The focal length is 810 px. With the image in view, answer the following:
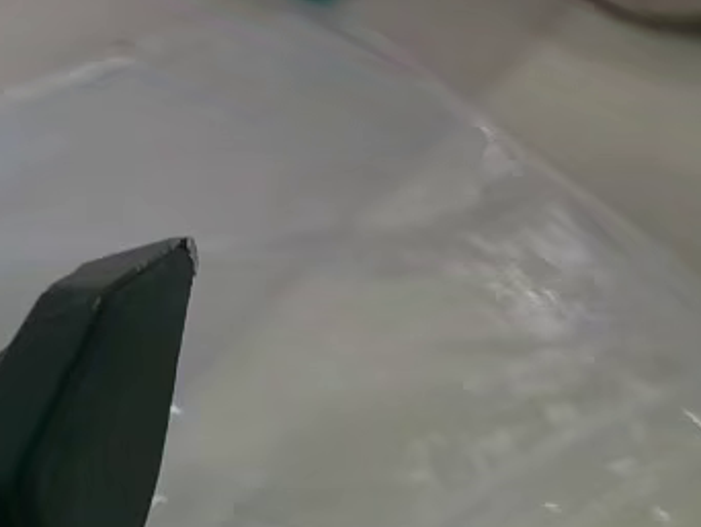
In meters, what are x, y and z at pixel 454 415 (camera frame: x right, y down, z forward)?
(0.033, 0.048, 0.255)

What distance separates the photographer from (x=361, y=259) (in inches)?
11.85

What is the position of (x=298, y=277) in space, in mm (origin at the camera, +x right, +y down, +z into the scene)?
(-19, 5, 300)

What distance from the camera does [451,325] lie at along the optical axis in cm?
27.7

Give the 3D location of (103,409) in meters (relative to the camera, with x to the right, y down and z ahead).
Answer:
(-0.022, 0.013, 0.074)

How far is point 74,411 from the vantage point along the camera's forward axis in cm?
6.9

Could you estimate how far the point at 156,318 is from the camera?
8.7cm

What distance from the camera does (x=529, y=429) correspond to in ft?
0.817

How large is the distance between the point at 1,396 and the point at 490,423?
20.2 centimetres

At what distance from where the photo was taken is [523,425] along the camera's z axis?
0.822ft

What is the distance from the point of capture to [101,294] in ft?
0.255

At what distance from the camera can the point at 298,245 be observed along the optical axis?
311mm

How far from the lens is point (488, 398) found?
0.258 metres
